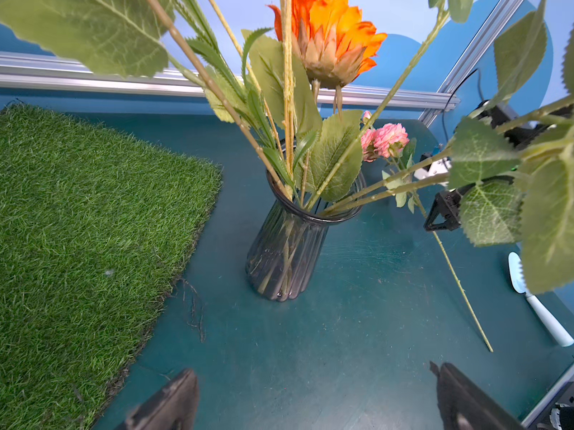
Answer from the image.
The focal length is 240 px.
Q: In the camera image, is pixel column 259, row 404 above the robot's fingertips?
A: No.
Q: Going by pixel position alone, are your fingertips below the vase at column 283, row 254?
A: Yes.
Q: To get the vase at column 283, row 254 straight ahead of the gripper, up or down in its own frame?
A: Down.
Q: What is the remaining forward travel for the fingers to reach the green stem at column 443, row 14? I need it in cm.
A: 16.8 centimeters.
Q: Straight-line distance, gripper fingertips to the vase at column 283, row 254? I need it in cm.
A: 19.0 centimeters.
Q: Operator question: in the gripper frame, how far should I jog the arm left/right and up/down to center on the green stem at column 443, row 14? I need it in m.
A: Right 0.096 meters, then up 0.144 meters.
